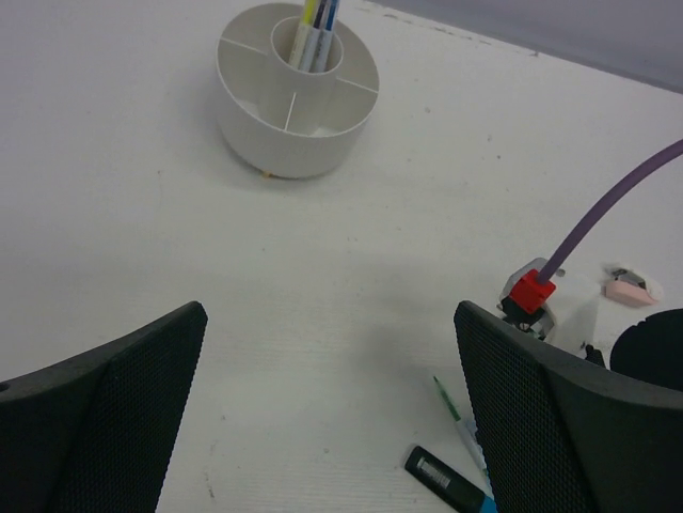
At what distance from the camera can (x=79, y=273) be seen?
0.347 metres

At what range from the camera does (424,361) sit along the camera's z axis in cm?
41.0

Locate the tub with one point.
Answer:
(241, 100)

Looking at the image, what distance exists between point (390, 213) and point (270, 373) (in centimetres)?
20.9

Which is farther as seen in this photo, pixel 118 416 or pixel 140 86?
pixel 140 86

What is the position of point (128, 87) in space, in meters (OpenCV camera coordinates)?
(-0.221, -0.173, 0.414)

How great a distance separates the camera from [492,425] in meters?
0.114

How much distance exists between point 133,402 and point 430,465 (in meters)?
0.328

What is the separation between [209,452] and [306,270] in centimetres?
17.7

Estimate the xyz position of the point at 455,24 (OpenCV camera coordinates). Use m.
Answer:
(0.157, -0.345, 0.604)

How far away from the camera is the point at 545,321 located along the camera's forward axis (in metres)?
0.258

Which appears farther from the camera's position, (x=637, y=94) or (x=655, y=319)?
(x=637, y=94)

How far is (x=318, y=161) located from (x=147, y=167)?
0.533ft

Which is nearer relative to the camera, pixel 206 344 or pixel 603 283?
pixel 206 344

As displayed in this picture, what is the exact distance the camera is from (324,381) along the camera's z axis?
376mm

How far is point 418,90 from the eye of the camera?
526 millimetres

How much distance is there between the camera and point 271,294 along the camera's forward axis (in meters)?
0.388

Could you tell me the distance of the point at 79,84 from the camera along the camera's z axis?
0.400m
